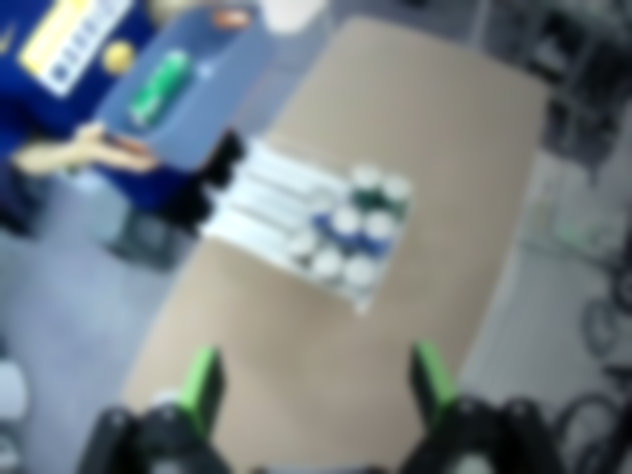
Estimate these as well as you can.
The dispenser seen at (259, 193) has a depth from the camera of 751 millimeters.
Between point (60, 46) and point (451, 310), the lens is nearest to point (60, 46).
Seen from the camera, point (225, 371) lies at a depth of 656 millimeters.
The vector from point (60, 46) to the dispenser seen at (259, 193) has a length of 500 millimeters.
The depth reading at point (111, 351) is 1601 millimeters.
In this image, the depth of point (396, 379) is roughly 611 millimeters.
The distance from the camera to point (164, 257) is 1639 millimeters.
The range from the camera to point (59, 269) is 1794 millimeters.
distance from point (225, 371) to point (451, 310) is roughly 455 millimeters
